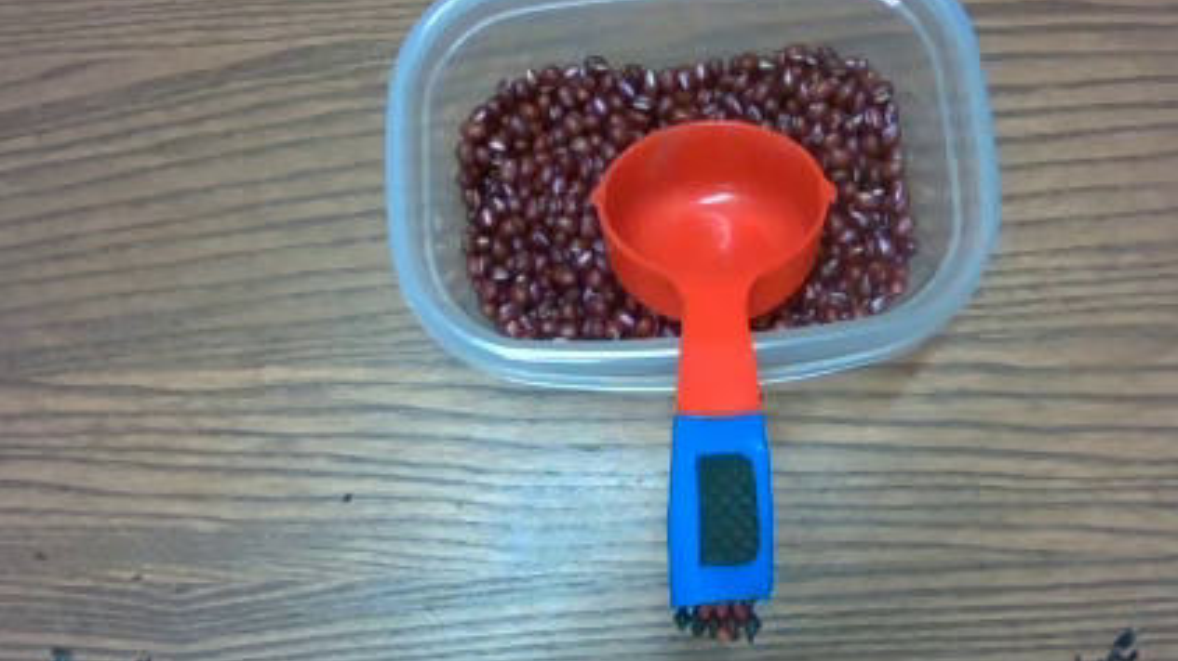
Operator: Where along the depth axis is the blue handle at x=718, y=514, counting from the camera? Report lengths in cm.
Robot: ~20.0 cm.
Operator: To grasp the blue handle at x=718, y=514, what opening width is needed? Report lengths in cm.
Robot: ~2.3 cm.
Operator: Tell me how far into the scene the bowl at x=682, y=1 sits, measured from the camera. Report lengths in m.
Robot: ~0.255 m.
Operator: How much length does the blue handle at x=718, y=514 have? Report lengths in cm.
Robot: ~4.2 cm.
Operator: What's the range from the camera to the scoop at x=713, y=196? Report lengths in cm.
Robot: ~28.4 cm.
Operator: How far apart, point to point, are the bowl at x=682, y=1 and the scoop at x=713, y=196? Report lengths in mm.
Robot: ~58 mm.
